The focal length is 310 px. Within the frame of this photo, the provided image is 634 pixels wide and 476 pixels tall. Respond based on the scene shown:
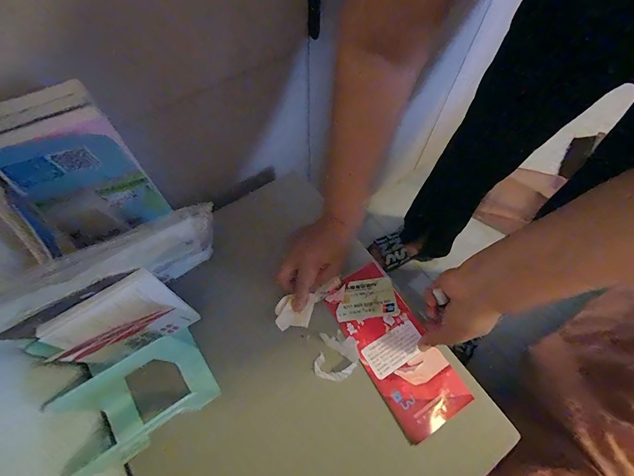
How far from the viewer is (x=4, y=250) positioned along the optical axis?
0.21 metres

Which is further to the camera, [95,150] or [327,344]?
[327,344]

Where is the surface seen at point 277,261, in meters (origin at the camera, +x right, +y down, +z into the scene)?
(-0.056, 0.033, 0.439)

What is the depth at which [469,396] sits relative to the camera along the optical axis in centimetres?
37.9

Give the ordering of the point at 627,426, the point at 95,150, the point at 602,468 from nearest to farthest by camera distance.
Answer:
the point at 95,150 → the point at 602,468 → the point at 627,426

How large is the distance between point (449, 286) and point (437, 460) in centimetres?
20.4

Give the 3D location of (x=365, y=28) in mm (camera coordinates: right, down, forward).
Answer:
(57, -246, 366)

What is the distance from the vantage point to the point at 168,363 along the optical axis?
1.250 feet

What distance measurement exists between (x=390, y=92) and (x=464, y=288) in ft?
0.85

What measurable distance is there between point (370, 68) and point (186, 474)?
51.9 cm

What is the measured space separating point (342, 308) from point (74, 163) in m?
0.33

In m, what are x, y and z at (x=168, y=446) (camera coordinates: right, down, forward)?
(-0.168, 0.234, 0.351)

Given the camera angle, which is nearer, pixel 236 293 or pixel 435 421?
pixel 435 421

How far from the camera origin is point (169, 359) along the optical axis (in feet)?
1.26

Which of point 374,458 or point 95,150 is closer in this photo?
point 95,150

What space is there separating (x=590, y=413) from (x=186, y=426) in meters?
0.48

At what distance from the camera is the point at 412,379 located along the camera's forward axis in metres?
0.39

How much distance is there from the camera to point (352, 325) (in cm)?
41.5

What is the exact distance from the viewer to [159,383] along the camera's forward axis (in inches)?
14.70

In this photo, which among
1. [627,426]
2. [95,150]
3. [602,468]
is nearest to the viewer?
[95,150]

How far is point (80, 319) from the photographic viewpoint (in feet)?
0.94

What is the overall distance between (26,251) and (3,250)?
12mm

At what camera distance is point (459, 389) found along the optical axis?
0.39 m
